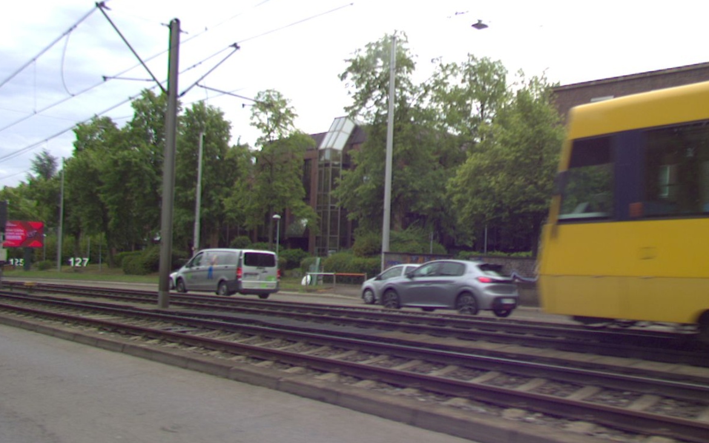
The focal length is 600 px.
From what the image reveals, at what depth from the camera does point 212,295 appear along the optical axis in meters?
23.3

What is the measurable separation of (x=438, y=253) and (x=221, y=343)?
2349cm

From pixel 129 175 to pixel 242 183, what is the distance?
16.4 m

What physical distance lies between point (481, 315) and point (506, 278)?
41.8 inches

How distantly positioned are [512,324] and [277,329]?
4.80 metres

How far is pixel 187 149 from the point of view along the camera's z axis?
48541mm

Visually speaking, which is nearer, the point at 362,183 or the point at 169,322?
the point at 169,322

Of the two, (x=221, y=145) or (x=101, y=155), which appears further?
(x=101, y=155)

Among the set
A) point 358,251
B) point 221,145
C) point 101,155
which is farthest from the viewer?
point 101,155

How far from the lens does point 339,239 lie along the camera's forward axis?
152 feet

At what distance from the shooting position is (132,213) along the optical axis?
5433 cm

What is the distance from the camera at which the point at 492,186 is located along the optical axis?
22984 millimetres

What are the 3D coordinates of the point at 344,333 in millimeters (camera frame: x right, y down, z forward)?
(-175, 2002, 11100)

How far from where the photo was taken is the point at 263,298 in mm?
21645

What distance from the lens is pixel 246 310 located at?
18.0 metres

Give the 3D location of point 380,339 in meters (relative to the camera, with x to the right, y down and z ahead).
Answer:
(0.46, 1.98, 10.40)

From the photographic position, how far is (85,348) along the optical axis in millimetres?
10514

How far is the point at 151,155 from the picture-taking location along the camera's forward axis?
52.4 metres

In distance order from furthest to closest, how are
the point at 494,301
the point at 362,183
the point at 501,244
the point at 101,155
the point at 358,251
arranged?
1. the point at 101,155
2. the point at 501,244
3. the point at 358,251
4. the point at 362,183
5. the point at 494,301

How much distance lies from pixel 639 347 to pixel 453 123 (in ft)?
89.5

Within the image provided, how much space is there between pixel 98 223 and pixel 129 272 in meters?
7.70

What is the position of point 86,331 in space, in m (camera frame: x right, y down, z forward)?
(-5.38, 2.19, 12.99)

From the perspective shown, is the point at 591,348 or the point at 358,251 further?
the point at 358,251
